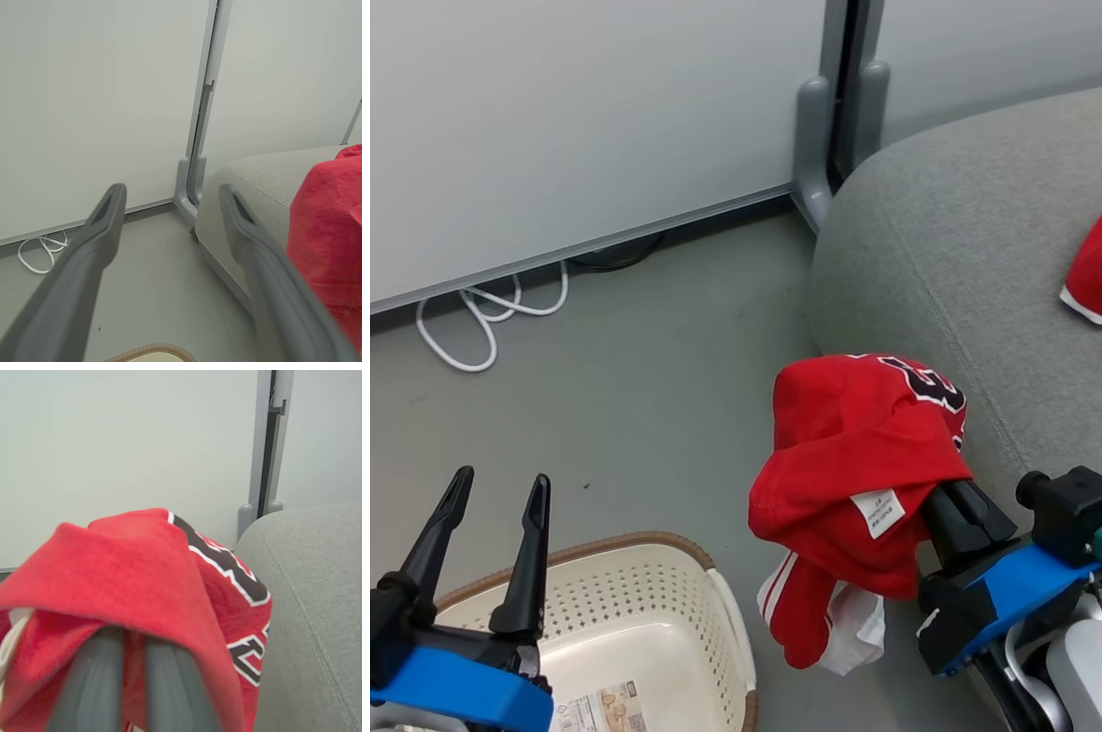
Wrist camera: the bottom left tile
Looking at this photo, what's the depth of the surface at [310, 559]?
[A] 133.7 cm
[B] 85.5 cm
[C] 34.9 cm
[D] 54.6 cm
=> [C] 34.9 cm
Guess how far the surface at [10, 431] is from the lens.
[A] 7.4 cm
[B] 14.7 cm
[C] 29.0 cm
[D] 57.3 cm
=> [D] 57.3 cm
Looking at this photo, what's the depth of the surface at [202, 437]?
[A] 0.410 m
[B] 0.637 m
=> [B] 0.637 m
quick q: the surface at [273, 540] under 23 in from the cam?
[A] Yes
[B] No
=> [A] Yes
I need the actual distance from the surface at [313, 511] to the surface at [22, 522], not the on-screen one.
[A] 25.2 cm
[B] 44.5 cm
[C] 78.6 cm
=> [C] 78.6 cm
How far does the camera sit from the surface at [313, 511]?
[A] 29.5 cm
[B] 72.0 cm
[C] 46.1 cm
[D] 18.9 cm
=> [C] 46.1 cm
